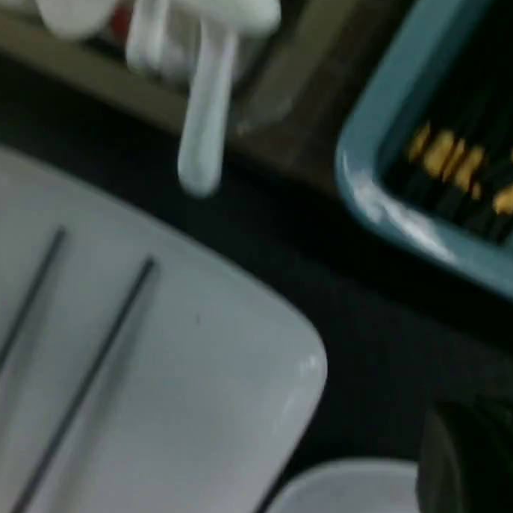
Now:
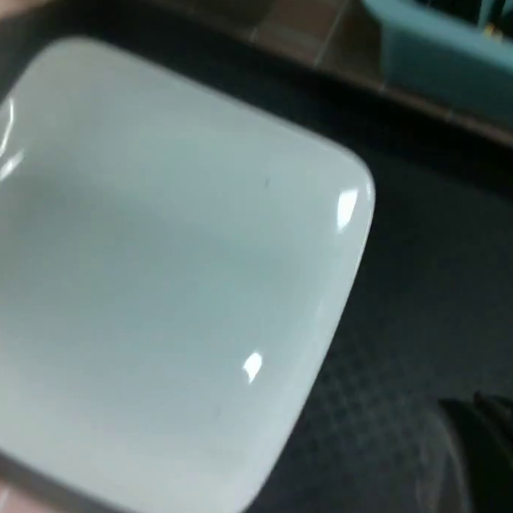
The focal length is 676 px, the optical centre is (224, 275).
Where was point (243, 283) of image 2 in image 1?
[160, 468]
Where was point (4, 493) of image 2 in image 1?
out of view
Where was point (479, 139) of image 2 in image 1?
hidden
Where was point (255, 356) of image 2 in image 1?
out of view
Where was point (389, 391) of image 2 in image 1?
out of view
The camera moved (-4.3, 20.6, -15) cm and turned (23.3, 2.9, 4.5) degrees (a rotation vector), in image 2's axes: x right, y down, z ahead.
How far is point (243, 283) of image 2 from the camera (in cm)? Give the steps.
Match in image 1: (160, 468)
Lens distortion: small
Corrected for the turn = (160, 468) rotated by (-23.3, -2.9, -4.5) degrees = (137, 837)
Parallax in y = 837 − 283 = 554 px
Pixels from centre = 837 − 275 = 562 px
Depth = (focal length × move down − pixels from centre × move ahead) / parallax = (676 × 20.6 − 562 × (-15)) / 554 = (13925.6 − (-8430)) / 554 = 22355.6 / 554 = 40.4 cm
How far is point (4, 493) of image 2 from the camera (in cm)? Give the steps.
Match in image 1: out of view, so can't triangulate
Estimated depth ≈ 36.7 cm
